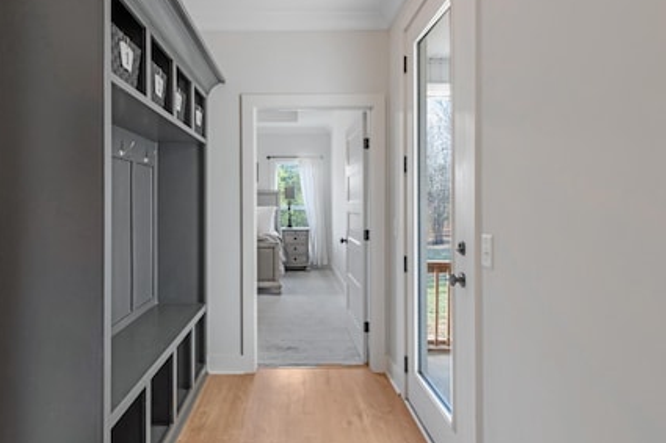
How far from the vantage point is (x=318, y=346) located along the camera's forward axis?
13.4 feet

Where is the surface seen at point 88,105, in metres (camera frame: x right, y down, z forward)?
(-0.76, -0.36, 1.39)

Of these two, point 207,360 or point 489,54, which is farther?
point 207,360

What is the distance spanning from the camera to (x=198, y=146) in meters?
3.13

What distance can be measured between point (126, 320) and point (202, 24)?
83.9 inches

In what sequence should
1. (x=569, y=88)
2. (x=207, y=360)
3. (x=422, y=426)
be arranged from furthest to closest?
(x=207, y=360) > (x=422, y=426) > (x=569, y=88)

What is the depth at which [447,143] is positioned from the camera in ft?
7.73

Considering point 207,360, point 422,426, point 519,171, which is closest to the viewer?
point 519,171

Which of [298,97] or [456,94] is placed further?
[298,97]

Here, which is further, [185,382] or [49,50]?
[185,382]

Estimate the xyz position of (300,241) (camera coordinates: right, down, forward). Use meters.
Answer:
(-0.61, 0.36, 8.38)

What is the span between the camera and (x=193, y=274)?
120 inches

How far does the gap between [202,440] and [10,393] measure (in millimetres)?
1213

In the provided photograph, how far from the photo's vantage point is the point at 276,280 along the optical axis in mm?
6538

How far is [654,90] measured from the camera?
3.18ft

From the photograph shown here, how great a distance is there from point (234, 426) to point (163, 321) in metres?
0.69

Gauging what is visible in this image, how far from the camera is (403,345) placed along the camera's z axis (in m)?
3.06

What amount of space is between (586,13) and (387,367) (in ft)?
8.95

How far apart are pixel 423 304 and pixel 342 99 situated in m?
1.57

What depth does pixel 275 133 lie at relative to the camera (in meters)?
8.51

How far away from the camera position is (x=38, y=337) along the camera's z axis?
1394 millimetres

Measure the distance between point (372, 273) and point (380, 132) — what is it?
1.02m

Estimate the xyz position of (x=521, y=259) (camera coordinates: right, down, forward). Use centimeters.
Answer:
(57, 11, 150)
